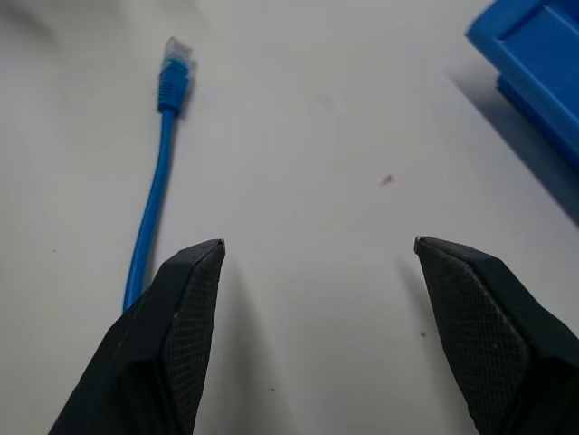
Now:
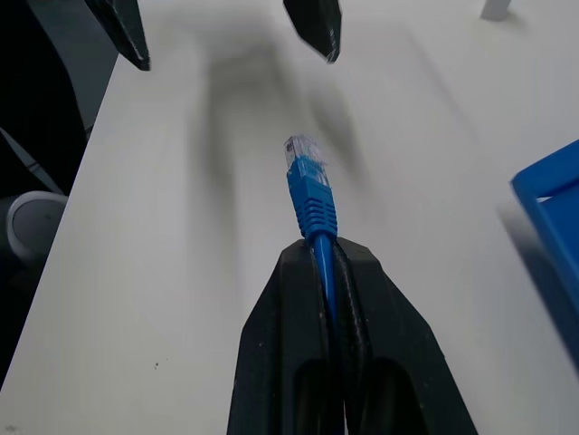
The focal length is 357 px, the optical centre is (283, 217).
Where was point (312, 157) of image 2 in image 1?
moved
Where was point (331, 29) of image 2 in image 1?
out of view
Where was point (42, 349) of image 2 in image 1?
out of view
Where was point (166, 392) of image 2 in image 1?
hidden
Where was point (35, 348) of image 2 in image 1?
out of view
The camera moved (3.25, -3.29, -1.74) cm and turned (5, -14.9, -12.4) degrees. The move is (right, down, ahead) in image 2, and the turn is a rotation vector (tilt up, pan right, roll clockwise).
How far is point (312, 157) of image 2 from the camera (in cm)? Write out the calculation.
In image 1: it moved, so can't triangulate
Estimated depth ≈ 11.3 cm
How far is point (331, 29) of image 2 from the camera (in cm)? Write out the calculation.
In image 1: out of view, so can't triangulate
Estimated depth ≈ 14.7 cm
